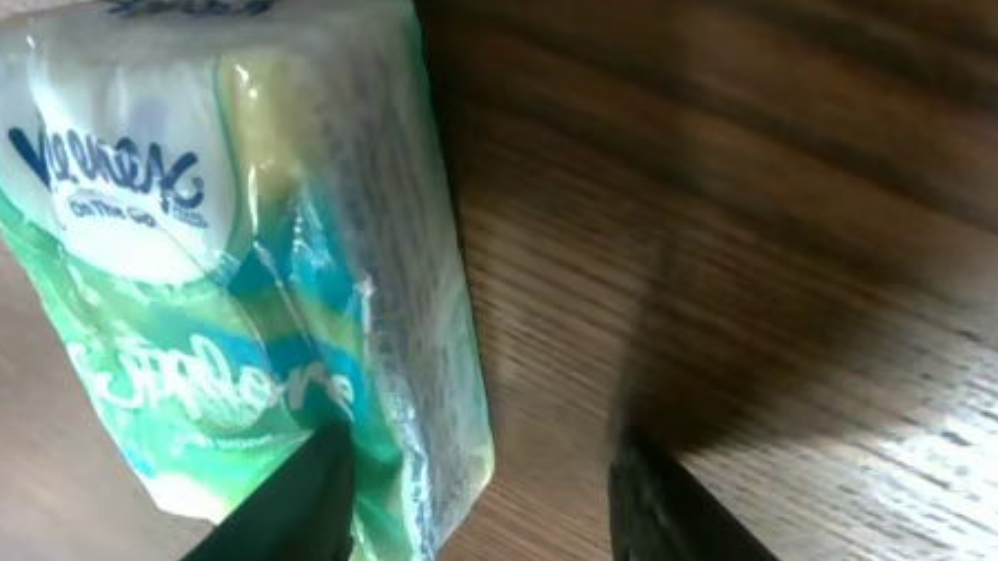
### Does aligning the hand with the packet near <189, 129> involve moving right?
No

